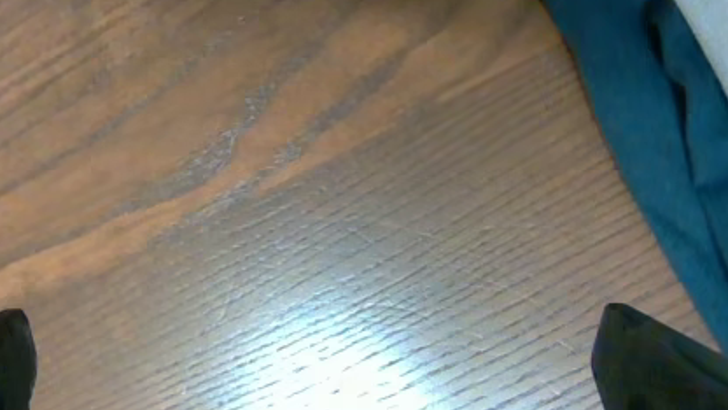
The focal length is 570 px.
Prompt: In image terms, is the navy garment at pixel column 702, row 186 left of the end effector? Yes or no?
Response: no

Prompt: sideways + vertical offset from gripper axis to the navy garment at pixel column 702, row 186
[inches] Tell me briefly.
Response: Shift 5.2 inches to the right and 0.8 inches down.

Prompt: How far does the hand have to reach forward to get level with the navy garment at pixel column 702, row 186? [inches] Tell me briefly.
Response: Close to 3.9 inches.

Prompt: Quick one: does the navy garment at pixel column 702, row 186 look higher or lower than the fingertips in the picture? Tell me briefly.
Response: The navy garment at pixel column 702, row 186 is higher in the picture.

